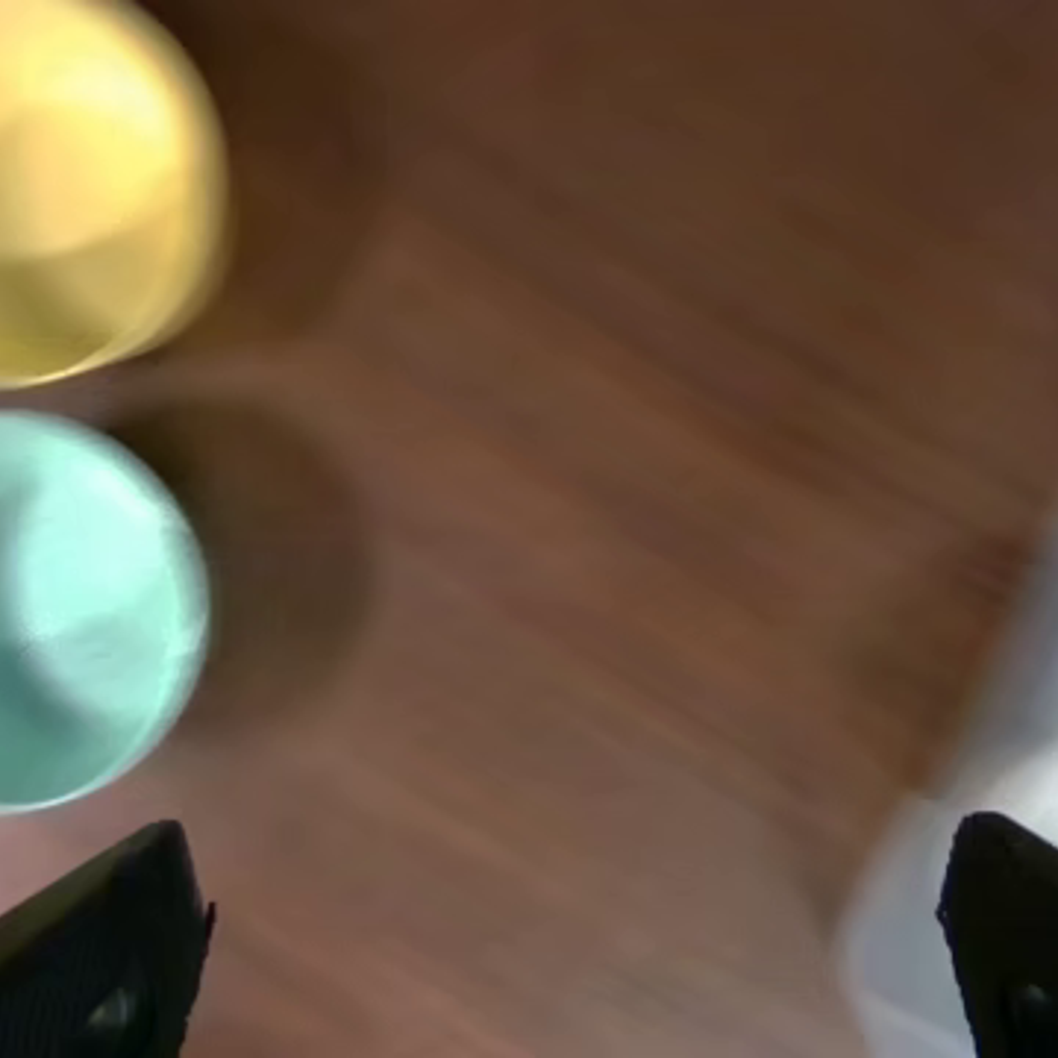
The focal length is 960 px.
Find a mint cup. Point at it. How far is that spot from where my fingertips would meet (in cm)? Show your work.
Where the fingertips would meet: at (575, 869), depth ≈ 9.5 cm
Mint cup: at (4, 603), depth ≈ 32.5 cm
Forward = object depth − fingertip depth = 32.5 − 9.5 = 23.0 cm
Right of the fingertips ≈ -19.8 cm
Down from the fingertips ≈ -0.9 cm
Straight-line distance = √(forward² + right² + down²) = √(23.0² + (-19.8)² + (-0.9)²) = 30.4 cm
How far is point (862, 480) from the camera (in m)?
0.332
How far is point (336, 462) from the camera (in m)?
0.329
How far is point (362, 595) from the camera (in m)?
0.330
